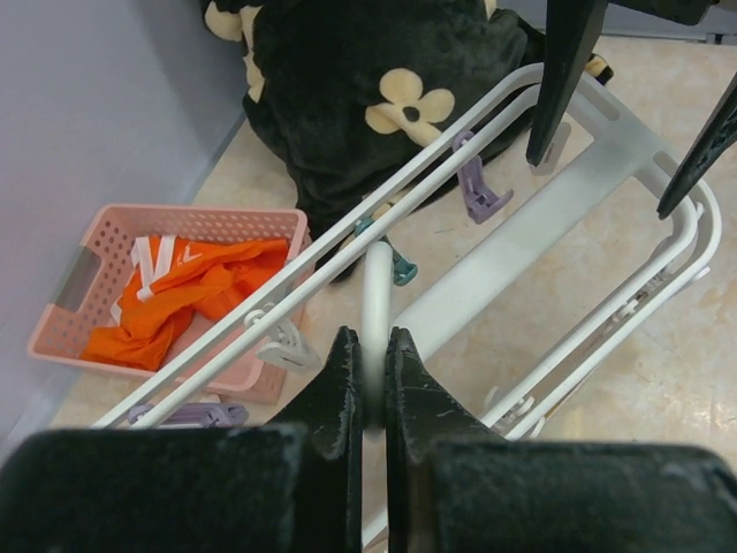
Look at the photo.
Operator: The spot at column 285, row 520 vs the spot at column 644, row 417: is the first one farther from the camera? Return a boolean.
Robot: False
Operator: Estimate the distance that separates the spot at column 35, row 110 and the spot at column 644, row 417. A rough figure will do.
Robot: About 0.71 m.
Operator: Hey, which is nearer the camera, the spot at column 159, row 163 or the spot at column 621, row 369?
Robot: The spot at column 621, row 369.
